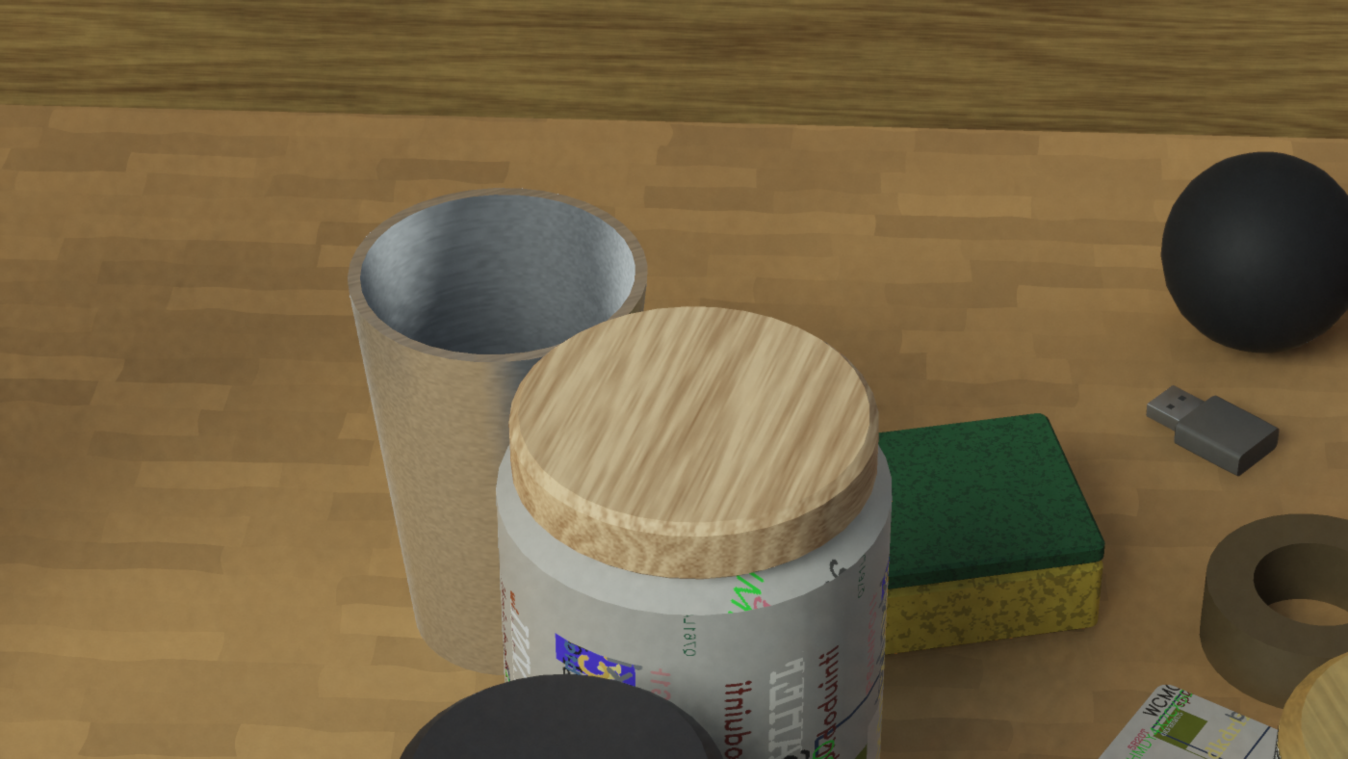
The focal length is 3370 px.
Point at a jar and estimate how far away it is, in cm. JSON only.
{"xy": [703, 528], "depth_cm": 67.7}
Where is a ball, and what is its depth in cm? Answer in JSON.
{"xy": [1258, 252], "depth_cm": 92.3}
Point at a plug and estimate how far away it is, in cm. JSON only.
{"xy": [1214, 429], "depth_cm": 92.1}
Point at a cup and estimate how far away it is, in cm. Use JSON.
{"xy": [460, 403], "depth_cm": 79.0}
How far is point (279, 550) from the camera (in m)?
0.893
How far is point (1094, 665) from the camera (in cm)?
85.6
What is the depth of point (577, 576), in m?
0.692
